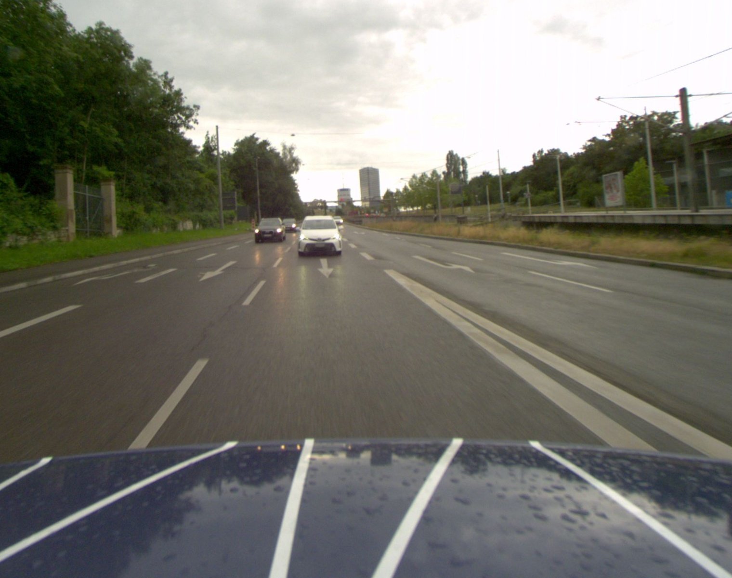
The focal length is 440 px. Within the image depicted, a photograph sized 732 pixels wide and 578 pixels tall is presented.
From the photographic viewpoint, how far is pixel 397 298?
889 centimetres

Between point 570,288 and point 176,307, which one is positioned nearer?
point 176,307

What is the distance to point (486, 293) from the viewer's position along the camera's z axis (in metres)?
9.57

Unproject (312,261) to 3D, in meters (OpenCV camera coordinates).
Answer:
(-2.05, -1.04, 16.05)

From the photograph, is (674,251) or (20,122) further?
(20,122)

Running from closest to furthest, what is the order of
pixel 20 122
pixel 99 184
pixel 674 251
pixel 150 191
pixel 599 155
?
pixel 674 251, pixel 20 122, pixel 99 184, pixel 150 191, pixel 599 155

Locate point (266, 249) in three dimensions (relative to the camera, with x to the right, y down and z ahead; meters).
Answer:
(-5.31, -2.08, 22.29)

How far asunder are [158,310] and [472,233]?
19318mm

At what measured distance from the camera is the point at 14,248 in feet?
51.2

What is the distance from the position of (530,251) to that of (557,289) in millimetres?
8292

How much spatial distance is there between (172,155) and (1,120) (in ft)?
73.8

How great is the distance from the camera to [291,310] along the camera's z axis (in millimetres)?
7944

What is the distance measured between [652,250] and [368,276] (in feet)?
27.1

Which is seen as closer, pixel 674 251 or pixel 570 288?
pixel 570 288

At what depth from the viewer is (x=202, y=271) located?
13.6 m

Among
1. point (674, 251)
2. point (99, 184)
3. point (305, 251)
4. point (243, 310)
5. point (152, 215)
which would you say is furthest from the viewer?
point (152, 215)

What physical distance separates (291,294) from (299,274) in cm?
319

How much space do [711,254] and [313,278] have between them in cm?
984

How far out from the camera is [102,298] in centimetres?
913

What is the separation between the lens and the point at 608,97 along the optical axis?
20.2 metres

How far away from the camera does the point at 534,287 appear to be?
33.4ft

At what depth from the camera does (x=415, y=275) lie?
12.2 metres

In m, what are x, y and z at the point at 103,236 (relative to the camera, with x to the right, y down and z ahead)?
(-15.39, -2.99, 23.68)
